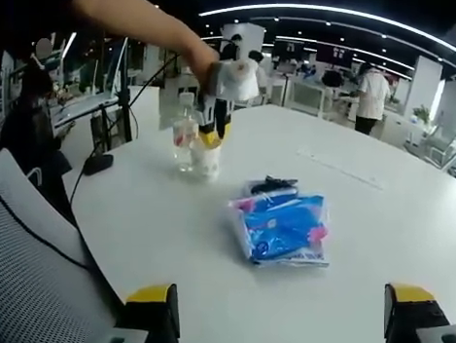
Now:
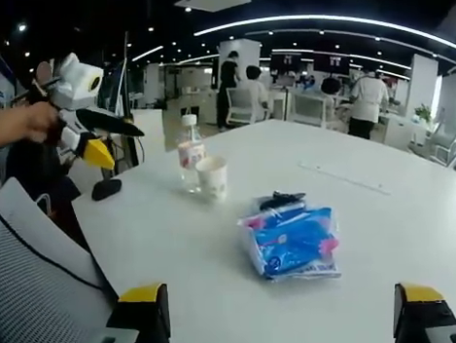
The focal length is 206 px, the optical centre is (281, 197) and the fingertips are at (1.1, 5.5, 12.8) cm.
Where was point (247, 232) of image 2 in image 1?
[237, 214]
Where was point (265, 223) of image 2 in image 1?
[256, 206]
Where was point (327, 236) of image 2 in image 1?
[317, 224]
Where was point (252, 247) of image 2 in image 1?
[241, 230]
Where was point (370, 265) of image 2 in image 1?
[359, 258]
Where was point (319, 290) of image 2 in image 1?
[307, 279]
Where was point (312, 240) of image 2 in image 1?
[301, 227]
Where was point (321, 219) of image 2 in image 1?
[312, 207]
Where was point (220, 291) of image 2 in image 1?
[208, 275]
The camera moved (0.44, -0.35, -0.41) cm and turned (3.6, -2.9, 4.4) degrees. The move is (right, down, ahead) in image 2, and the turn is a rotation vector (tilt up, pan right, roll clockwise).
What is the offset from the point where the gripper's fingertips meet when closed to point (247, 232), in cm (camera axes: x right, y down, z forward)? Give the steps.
Same point in image 1: (237, 214)
Lens distortion: small
Corrected for the turn = (237, 214) rotated by (-3.6, 2.9, -4.4) degrees = (249, 230)
Disparity in x = 249 − 247 = 2 px, too small to triangulate
Depth ≈ 29.3 cm
Right of the camera = (x − centre x) × depth / focal length = (247 − 281) × 29.3 / 206 = -4.8 cm
Down from the camera = (y − centre y) × depth / focal length = (232 − 197) × 29.3 / 206 = 5.0 cm
Offset = (right, down, depth) − fingertips = (-4.8, 5.0, 29.3) − (1.1, 5.5, 12.8) = (-5.9, -0.5, 16.5) cm
Between the fingers? no
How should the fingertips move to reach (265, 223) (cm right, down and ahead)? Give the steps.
Same point in image 1: (256, 206)
Lens distortion: small
Corrected for the turn = (256, 206) rotated by (-3.6, 2.9, -4.4) degrees = (268, 220)
Disparity in x = 268 − 265 = 3 px, too small to triangulate
Depth ≈ 31.4 cm
Right of the camera = (x − centre x) × depth / focal length = (265 − 281) × 31.4 / 206 = -2.4 cm
Down from the camera = (y − centre y) × depth / focal length = (223 − 197) × 31.4 / 206 = 4.0 cm
Offset = (right, down, depth) − fingertips = (-2.4, 4.0, 31.4) − (1.1, 5.5, 12.8) = (-3.5, -1.5, 18.6) cm
Between the fingers? no
